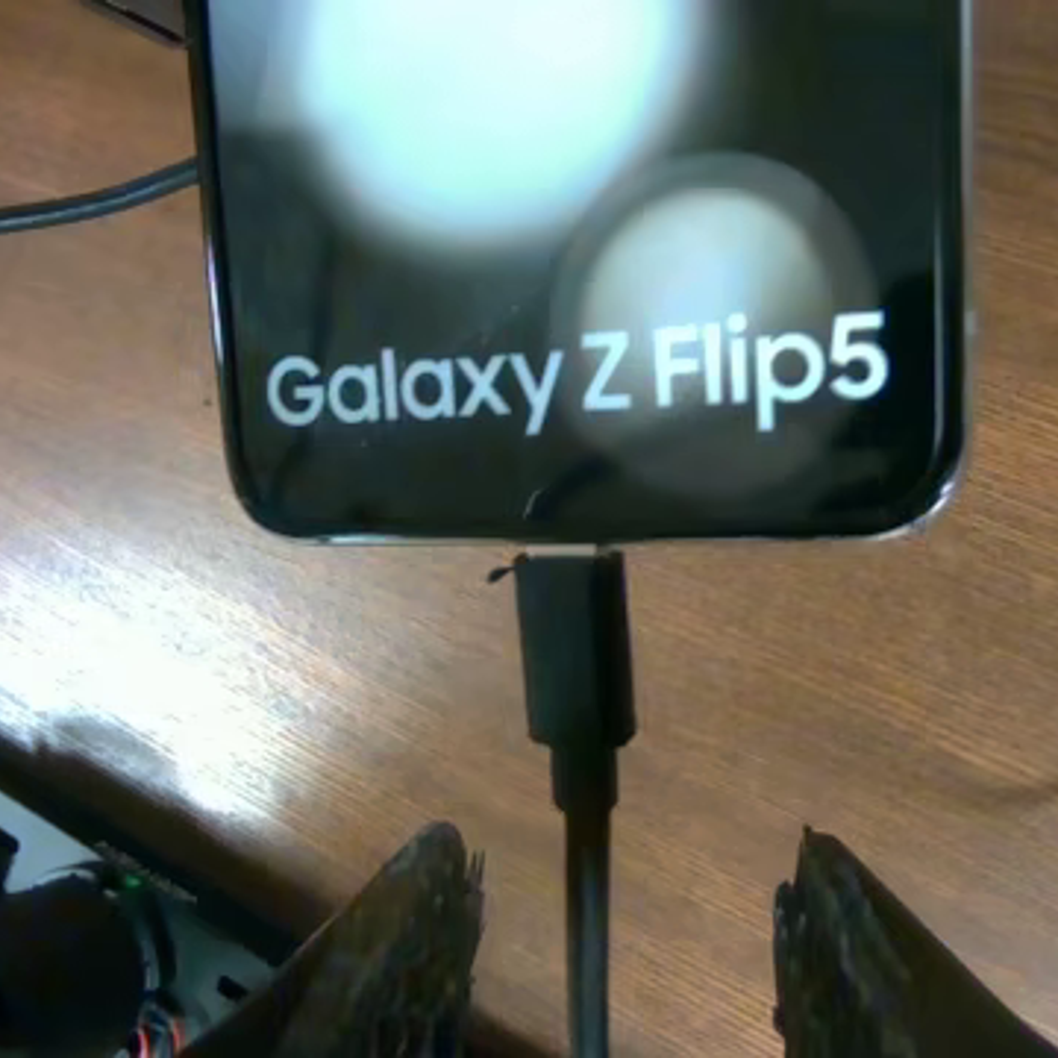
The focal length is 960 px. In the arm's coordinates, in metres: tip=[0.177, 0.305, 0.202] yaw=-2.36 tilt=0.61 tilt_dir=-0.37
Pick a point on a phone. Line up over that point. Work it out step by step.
Phone: pixel (589, 216)
Where the gripper would land: (827, 721)
Error right in the picture ≈ 0.003 m
Error up in the picture ≈ 0.058 m
Picture right, in the arm's axes = (cos(yaw), sin(yaw)) = (cos(-2.36), sin(-2.36)) = (-0.710, -0.704)
Picture up, in the arm's axes = (-sin(yaw), cos(yaw)) = (0.704, -0.710)
Move = error right × picture right + error up × picture up = 0.003 × (-0.710, -0.704) + 0.058 × (0.704, -0.710) = (0.039, -0.043) m
Goal = tip + move = (0.177, 0.305) + (0.039, -0.043) = (0.216, 0.262) m
Length of the move = √(0.039² + (-0.043)²) = 0.058 m
Lined up already (within 0.02 m)? 0.058 ≥ 0.02, so no
